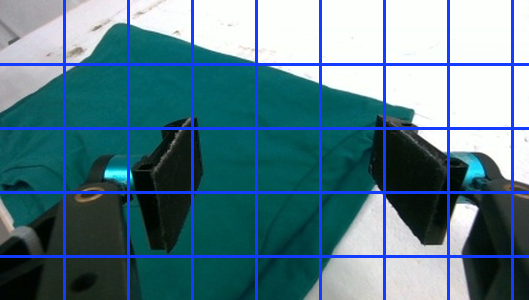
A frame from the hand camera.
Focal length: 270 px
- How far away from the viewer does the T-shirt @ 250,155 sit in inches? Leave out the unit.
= 7.8
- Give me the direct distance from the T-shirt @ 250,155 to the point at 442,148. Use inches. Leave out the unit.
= 5.1
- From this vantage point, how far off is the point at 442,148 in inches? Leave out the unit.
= 7.0
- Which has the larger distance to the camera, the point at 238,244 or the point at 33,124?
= point at 33,124
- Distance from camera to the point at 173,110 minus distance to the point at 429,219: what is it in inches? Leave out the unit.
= 6.4
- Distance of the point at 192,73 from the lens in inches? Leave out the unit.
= 10.7
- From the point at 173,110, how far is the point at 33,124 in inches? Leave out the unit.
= 6.2
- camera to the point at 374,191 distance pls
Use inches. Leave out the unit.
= 6.7
